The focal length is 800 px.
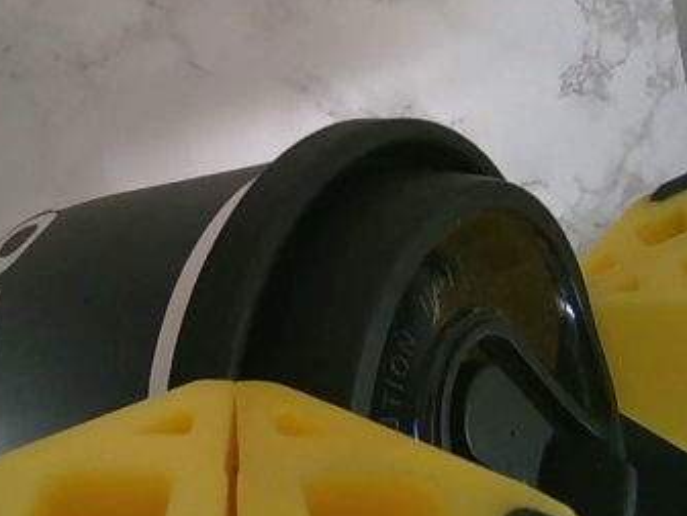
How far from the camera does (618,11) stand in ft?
1.55

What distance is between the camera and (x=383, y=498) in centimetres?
7.5

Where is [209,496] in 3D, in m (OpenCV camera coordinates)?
(-0.011, 0.020, 0.068)

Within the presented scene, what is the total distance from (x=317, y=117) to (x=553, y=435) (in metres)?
0.16

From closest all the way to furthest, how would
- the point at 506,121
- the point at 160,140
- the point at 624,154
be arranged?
the point at 160,140, the point at 506,121, the point at 624,154

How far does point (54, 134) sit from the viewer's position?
0.20 m

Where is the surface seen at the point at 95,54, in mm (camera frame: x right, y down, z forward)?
(-66, -54, 203)

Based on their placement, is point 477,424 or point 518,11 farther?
point 518,11

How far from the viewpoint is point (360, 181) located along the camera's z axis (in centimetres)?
12.5

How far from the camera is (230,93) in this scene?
241 mm

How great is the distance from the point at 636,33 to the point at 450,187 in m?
0.42

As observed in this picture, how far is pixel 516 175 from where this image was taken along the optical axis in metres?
0.38

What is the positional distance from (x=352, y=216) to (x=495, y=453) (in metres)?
0.04

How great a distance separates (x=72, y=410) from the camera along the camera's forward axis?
131mm

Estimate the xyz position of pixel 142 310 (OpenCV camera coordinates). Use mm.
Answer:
(-31, 8, 120)

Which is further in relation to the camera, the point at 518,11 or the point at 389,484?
the point at 518,11

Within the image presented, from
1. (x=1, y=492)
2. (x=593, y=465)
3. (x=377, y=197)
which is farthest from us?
(x=593, y=465)

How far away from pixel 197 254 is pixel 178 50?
0.13 meters

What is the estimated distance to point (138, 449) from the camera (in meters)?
0.07

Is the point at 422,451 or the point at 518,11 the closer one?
the point at 422,451

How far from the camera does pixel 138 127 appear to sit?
215 millimetres

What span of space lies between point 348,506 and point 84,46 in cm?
16.2
